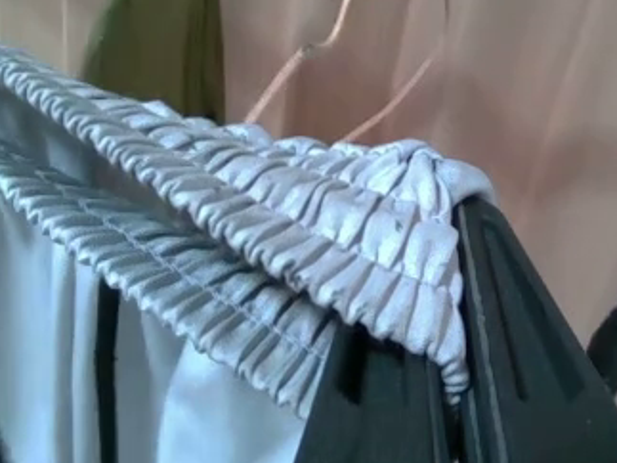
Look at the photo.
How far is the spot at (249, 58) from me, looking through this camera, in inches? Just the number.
28
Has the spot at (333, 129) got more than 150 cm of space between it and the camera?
No.
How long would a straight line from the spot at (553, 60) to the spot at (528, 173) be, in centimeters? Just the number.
11
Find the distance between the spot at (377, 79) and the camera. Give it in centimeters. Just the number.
64
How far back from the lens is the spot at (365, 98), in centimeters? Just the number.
65
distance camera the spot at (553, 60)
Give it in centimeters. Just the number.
54
